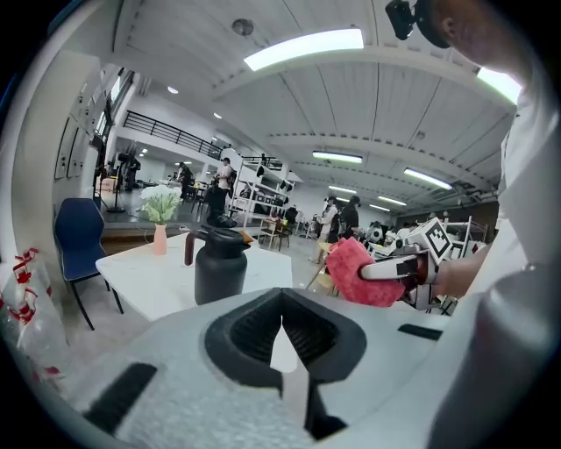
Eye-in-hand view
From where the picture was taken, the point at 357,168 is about 3.77 metres away.
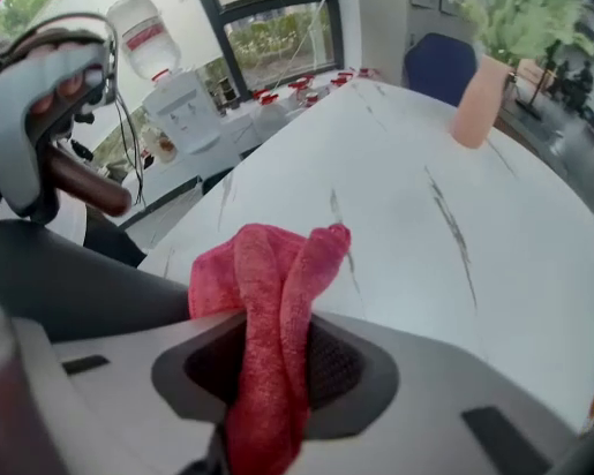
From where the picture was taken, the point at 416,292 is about 0.14 metres away.
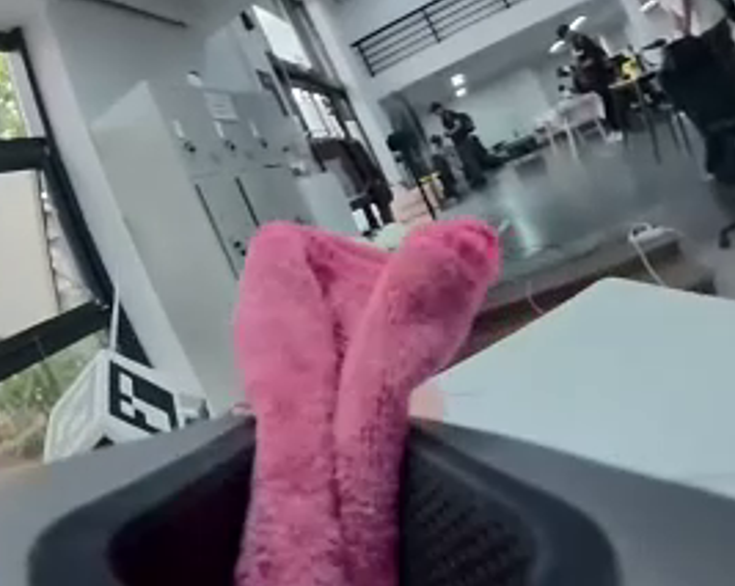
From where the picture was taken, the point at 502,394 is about 0.61 metres away.
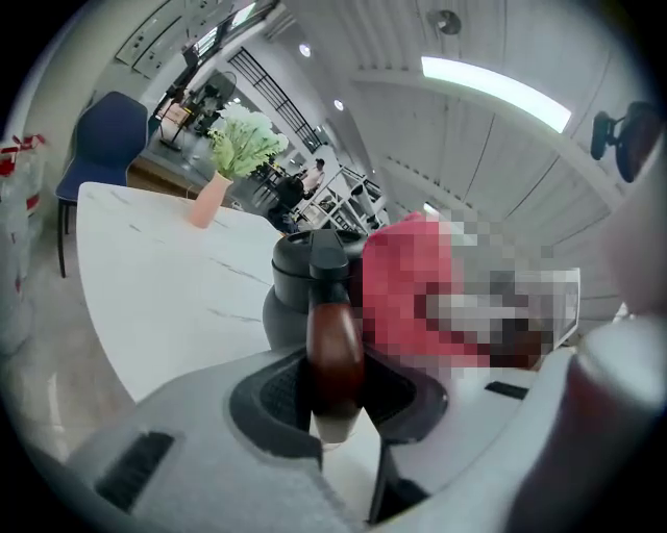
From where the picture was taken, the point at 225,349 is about 0.17 metres away.
